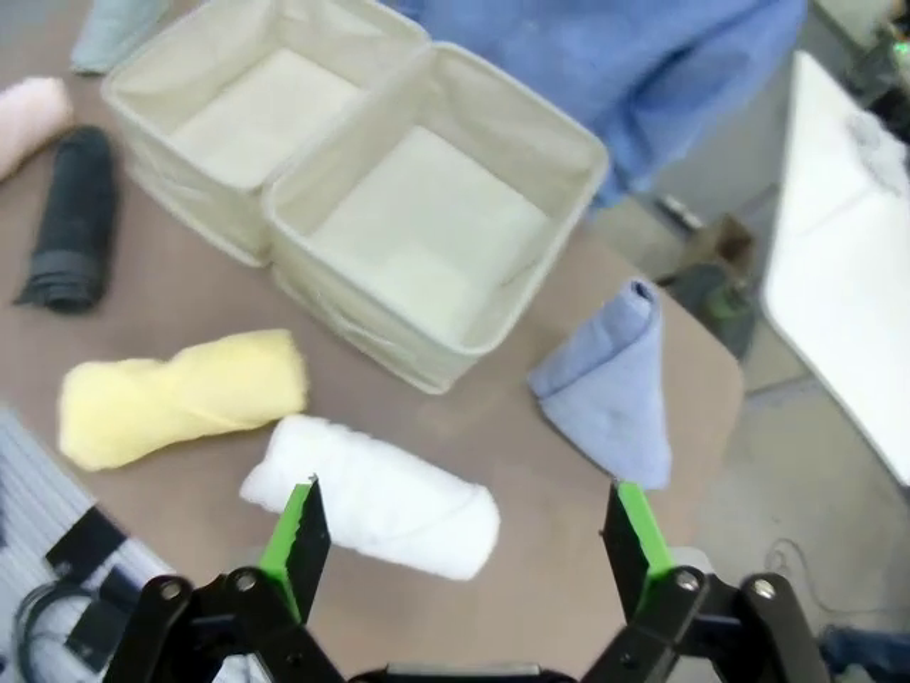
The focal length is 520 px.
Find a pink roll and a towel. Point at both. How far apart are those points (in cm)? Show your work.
Pink roll: at (43, 96), depth ≈ 39.9 cm
Towel: at (400, 511), depth ≈ 40.0 cm
Gap across the image ≈ 60.2 cm
Depth gap = 40.0 − 39.9 = 0.1 cm
Total distance = √(gap across the image² + depth gap²) = √(60.2² + 0.1²) = 60.2 cm
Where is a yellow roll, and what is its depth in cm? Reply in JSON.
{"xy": [128, 409], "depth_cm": 36.3}
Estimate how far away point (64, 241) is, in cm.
37.4
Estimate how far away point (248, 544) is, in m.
0.429
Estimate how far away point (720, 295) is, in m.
1.221
